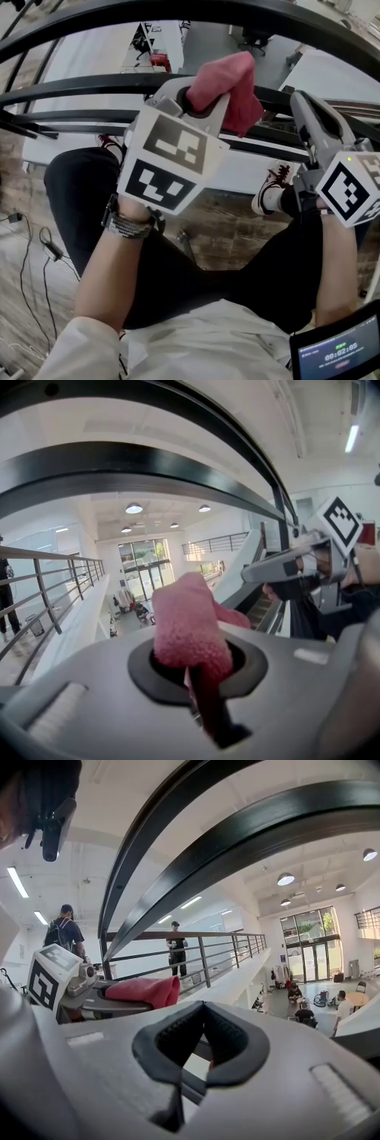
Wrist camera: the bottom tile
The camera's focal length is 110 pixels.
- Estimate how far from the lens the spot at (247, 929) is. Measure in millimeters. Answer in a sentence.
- Measured from the camera, the spot at (247, 929) is 4098 millimeters away.
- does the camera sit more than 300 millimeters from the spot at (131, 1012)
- no
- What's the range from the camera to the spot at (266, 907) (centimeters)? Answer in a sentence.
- The spot at (266, 907) appears at a camera distance of 533.3 centimeters.
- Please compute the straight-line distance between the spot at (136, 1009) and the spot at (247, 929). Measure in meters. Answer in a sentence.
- The actual distance between the spot at (136, 1009) and the spot at (247, 929) is close to 4.701 meters.
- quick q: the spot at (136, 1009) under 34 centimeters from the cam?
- yes
